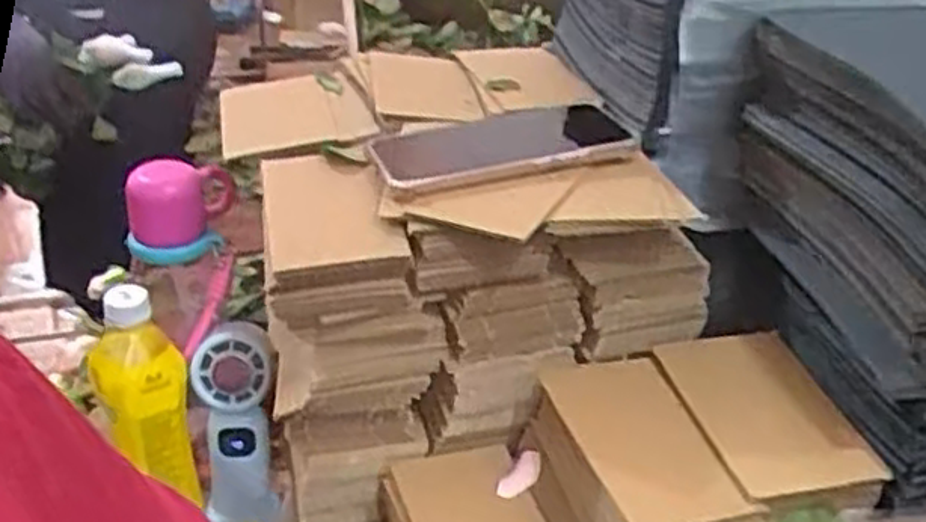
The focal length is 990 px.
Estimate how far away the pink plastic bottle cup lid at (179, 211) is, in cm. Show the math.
Edge pixels: (124, 194), (235, 194)
Real size ≈ 8.7 cm
Size in pixels = 235 - 124 = 111 px
Distance = focal length × real size / size in pixels = 990 × 8.7 / 111 = 77.6 cm
